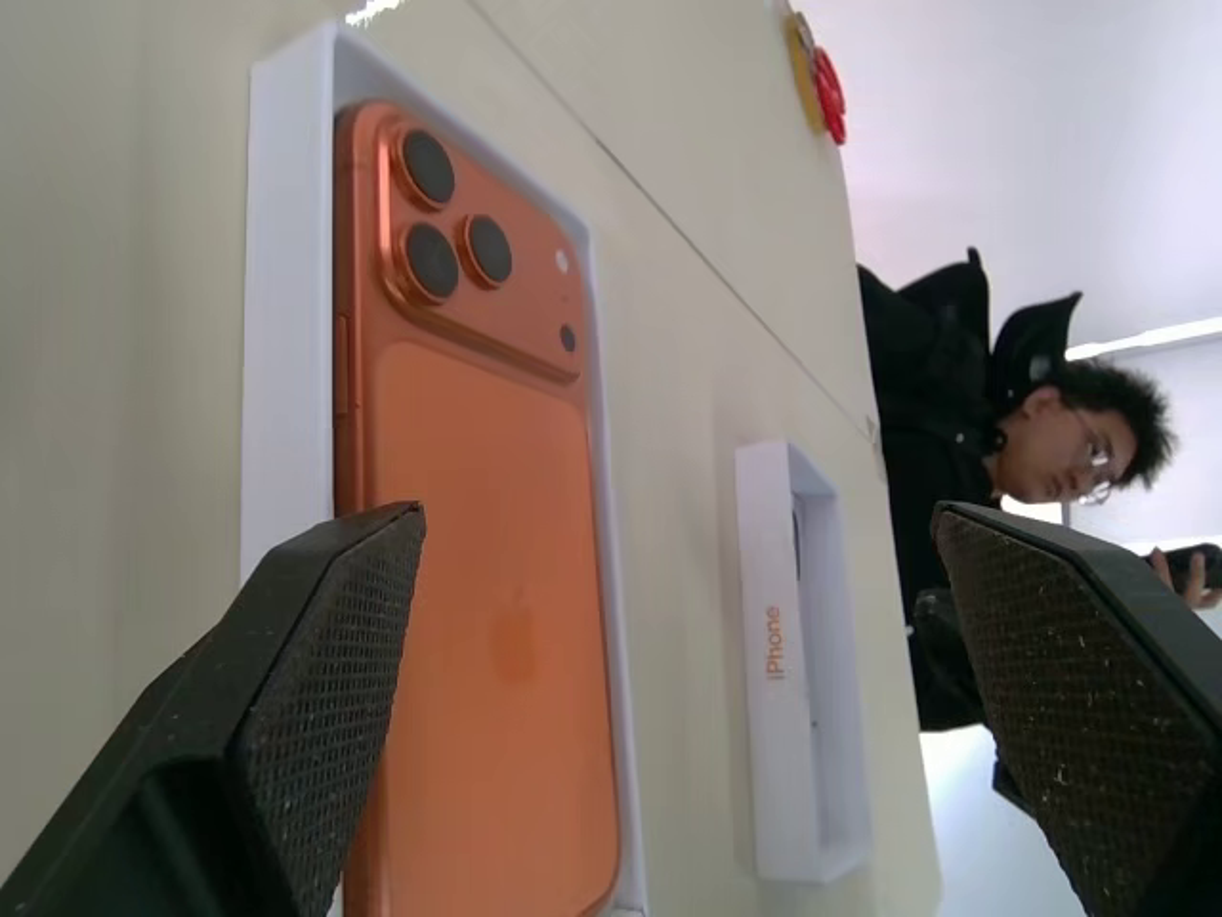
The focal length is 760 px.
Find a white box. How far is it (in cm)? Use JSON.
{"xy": [799, 644], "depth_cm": 31.9}
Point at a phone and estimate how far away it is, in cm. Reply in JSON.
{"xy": [461, 291], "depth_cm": 15.1}
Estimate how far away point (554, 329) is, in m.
0.184
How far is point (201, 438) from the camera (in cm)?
12.1
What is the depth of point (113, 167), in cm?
11.6
